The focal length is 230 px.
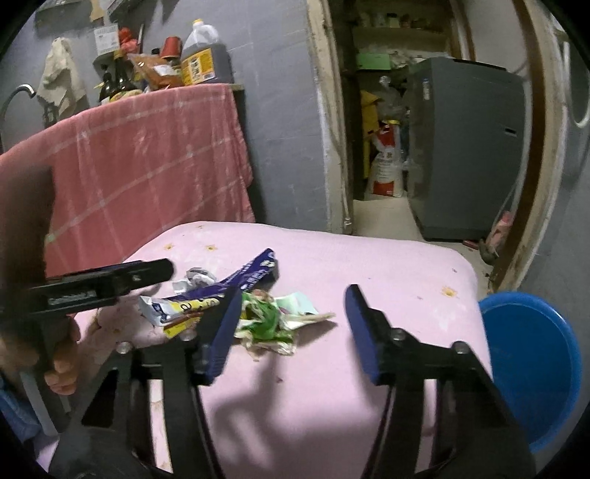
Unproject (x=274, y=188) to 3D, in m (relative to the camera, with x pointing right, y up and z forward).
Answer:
(-0.051, 0.141, 0.686)

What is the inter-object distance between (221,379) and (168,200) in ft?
1.13

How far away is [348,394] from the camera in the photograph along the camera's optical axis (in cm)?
11.5

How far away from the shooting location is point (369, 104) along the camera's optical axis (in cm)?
119.5

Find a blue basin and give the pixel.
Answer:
(530, 369)

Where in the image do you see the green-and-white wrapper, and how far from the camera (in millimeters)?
[269,324], 147 millimeters

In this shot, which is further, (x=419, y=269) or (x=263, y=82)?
(x=263, y=82)

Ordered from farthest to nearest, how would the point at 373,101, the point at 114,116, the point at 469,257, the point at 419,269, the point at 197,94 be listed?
1. the point at 373,101
2. the point at 469,257
3. the point at 197,94
4. the point at 114,116
5. the point at 419,269

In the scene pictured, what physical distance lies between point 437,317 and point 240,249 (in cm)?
22.6

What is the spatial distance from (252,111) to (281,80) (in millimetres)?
124

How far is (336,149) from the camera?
0.57 meters

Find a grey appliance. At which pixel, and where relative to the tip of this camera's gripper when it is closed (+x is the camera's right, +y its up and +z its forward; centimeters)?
(468, 147), offset (72.5, 39.0, 52.8)

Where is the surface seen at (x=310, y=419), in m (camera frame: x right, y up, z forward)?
(0.012, -0.114, 0.104)

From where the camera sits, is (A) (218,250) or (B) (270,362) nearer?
(B) (270,362)

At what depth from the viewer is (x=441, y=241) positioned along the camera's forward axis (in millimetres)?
954

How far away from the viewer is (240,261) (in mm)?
259

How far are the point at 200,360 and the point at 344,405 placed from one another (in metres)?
0.10

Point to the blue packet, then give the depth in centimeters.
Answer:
[251, 278], 20.1 centimeters

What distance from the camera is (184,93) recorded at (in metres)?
0.35

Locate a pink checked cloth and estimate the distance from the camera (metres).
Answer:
[147, 162], 0.316 metres

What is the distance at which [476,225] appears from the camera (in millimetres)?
816

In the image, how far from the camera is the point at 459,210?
82.4 cm
